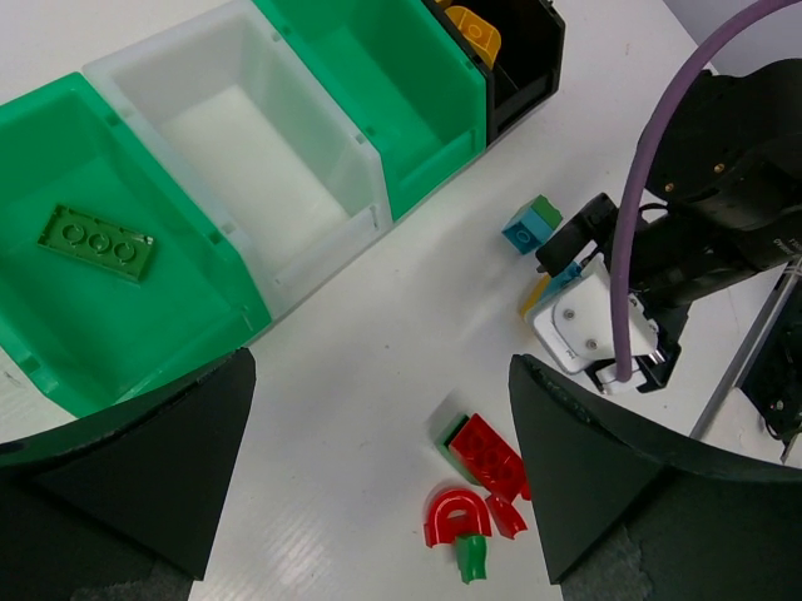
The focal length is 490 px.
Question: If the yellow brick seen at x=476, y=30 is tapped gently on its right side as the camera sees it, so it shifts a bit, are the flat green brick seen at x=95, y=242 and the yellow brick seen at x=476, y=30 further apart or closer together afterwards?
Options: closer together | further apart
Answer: closer together

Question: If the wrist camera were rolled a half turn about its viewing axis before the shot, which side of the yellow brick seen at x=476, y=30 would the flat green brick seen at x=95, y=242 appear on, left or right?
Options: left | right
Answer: right

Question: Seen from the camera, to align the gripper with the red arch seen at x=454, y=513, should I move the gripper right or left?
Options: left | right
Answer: right

